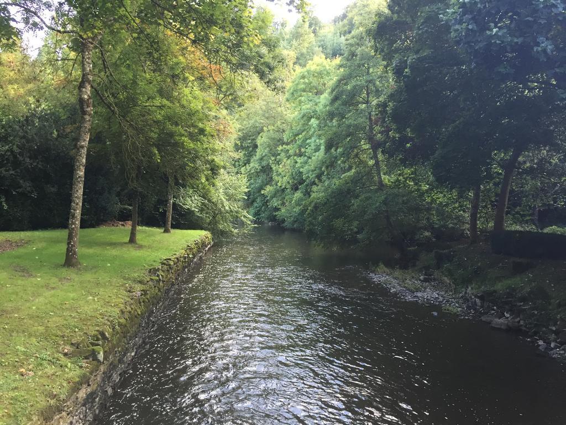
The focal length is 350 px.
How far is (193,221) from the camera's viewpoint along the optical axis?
2503 cm

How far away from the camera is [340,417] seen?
589cm

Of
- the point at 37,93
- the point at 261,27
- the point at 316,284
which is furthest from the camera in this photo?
the point at 37,93

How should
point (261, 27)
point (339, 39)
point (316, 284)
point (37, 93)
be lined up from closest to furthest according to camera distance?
point (261, 27)
point (316, 284)
point (37, 93)
point (339, 39)

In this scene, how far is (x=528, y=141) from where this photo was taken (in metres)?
12.0

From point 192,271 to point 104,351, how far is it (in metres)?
9.43

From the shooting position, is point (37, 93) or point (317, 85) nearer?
point (37, 93)

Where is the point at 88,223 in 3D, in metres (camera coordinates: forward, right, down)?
(19.02, -10.67, 0.62)

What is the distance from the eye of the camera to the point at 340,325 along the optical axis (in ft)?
33.0

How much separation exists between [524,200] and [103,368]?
19361 mm

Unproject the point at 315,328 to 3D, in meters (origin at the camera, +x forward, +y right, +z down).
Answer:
(9.64, 0.92, 3.24)

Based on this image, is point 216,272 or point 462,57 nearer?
point 462,57

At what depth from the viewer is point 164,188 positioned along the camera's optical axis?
1450cm

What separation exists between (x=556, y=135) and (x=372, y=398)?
11.7 metres

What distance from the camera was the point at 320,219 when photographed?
1703 centimetres

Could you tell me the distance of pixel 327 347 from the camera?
8570 millimetres

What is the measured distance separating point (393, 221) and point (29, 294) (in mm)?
14871

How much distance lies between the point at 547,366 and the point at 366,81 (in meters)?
13.9

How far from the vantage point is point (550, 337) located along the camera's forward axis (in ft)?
30.5

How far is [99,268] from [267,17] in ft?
27.7

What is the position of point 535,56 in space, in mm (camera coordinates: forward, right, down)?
(9508, 6941, -4286)

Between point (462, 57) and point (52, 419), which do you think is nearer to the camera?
point (52, 419)

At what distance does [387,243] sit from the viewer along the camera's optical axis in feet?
75.1
